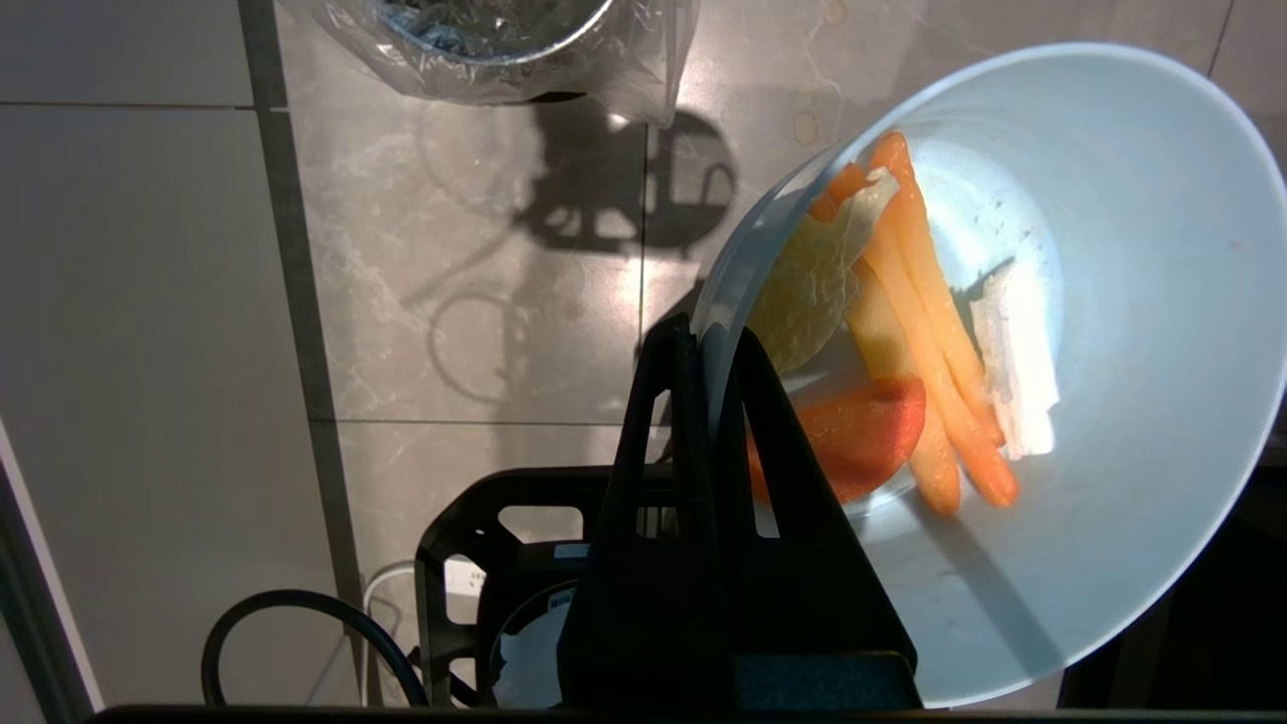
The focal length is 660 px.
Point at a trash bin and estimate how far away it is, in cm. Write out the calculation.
Position in the image: (502, 41)
Opposite edges: (364, 63), (685, 63)
Size in pixels = 685 - 364 = 321 px
Actual size: about 21.9 cm
Depth = focal length * actual size / size in pixels = 660 * 21.9 / 321 = 45.0 cm
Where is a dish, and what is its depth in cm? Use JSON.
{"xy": [1096, 402], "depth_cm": 19.9}
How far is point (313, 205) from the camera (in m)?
0.699
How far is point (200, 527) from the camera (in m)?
0.512
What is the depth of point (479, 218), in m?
0.711
